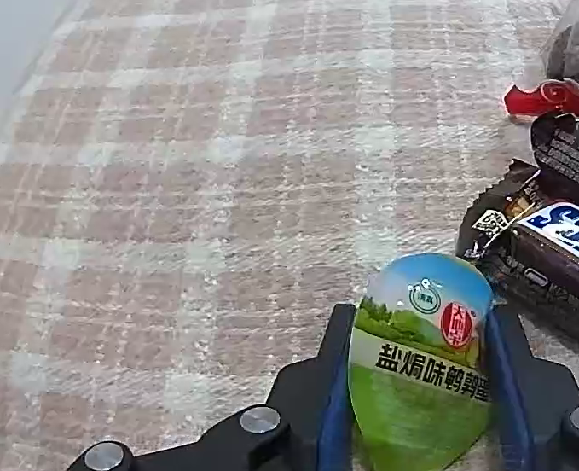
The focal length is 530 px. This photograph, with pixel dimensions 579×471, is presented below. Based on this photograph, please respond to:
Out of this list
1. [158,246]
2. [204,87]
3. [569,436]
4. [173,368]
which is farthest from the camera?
[204,87]

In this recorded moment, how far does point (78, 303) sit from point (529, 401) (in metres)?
0.12

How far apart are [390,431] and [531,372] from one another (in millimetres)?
31

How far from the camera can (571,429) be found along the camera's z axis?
0.224 ft

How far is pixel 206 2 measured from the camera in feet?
0.71

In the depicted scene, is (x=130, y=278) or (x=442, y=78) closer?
(x=130, y=278)

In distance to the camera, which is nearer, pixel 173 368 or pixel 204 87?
pixel 173 368

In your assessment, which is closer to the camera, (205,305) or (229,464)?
(229,464)

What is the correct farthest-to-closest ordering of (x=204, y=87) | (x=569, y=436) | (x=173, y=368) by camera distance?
(x=204, y=87) → (x=173, y=368) → (x=569, y=436)

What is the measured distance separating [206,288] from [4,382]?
0.07 m

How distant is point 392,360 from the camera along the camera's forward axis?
3.88 inches

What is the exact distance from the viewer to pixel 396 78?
17.1 centimetres

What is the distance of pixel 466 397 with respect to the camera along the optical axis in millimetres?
100

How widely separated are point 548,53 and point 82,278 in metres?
0.16

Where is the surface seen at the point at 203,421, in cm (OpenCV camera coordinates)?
(-2.2, 4.4, 12.1)

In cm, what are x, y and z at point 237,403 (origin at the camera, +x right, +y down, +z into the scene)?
(-1.4, 4.0, 12.2)

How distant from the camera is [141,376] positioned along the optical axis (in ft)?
0.43

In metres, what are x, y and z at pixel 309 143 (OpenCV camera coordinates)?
(0.006, -0.028, 0.161)

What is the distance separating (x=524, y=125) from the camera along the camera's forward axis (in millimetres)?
151

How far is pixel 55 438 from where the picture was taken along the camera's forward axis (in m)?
0.12

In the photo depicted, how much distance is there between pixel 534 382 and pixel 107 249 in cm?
12.3

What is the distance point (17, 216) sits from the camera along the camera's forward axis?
0.552 feet

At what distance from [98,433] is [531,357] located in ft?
0.34
